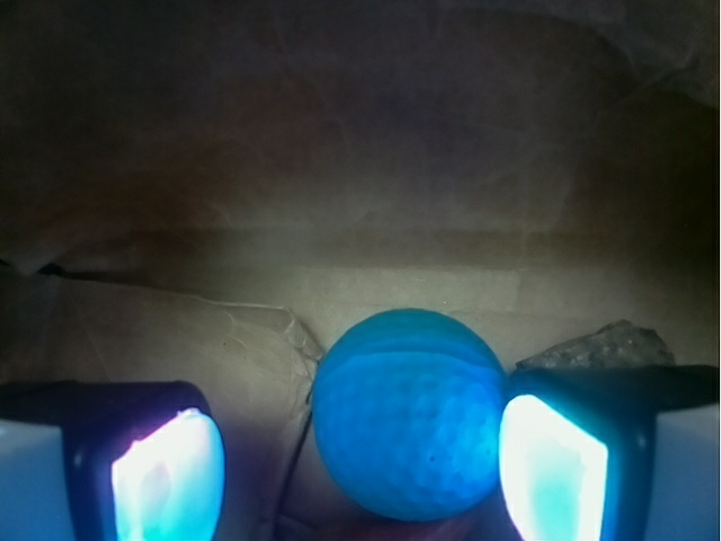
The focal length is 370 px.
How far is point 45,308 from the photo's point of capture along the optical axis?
0.377 ft

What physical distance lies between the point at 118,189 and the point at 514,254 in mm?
100

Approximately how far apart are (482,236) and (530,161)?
2.1 centimetres

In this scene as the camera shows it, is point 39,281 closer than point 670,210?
No

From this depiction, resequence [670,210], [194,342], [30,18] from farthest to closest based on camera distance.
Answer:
[194,342], [670,210], [30,18]

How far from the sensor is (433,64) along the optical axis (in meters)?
0.07

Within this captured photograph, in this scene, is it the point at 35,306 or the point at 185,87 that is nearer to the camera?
the point at 185,87

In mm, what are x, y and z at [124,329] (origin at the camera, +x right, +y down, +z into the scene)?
(-66, 16, 110)

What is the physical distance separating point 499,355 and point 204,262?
0.08 metres

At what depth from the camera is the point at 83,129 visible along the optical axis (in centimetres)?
7.0

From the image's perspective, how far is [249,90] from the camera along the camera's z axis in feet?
0.23

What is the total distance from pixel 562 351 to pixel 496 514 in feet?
0.14

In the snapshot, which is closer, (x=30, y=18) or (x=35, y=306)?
(x=30, y=18)

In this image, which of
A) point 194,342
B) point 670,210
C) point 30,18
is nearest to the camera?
point 30,18

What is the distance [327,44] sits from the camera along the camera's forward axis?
0.209 feet

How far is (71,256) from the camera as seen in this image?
0.11 metres

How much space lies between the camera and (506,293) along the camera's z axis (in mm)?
95

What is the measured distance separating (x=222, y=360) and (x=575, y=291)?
95 mm

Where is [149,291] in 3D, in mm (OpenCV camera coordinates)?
(-59, 5, 111)

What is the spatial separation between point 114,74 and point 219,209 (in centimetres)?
4.1

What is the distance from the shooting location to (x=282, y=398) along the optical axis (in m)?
0.10

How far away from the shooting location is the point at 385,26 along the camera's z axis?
0.201 feet

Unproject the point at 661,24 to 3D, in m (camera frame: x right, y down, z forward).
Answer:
(0.050, -0.039, 0.050)
